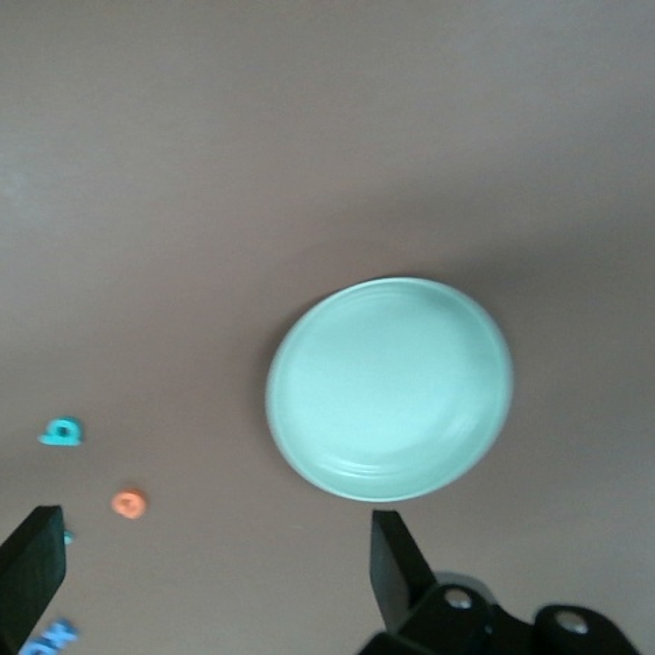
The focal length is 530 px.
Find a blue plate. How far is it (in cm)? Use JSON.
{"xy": [388, 389], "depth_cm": 45.6}
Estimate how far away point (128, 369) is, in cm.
45.0
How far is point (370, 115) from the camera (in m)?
0.397
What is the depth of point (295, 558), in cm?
50.9
